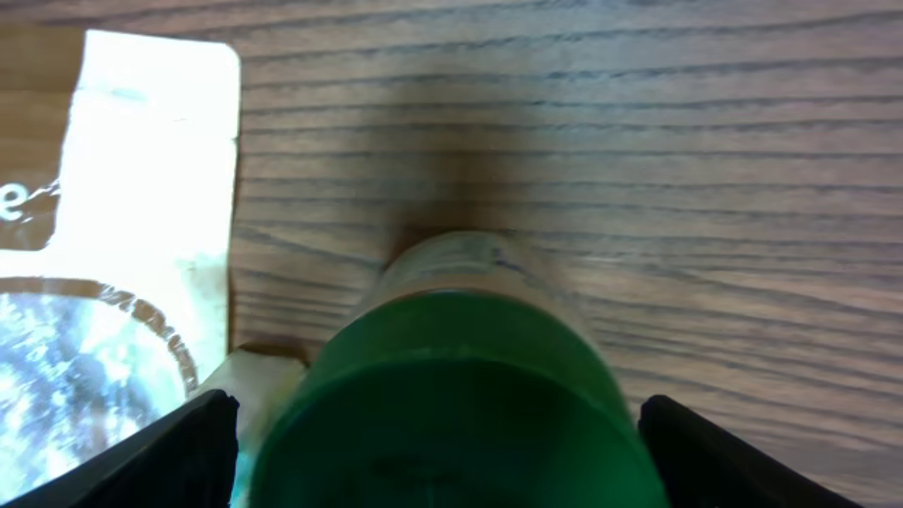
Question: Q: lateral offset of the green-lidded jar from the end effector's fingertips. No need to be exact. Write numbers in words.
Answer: right two millimetres

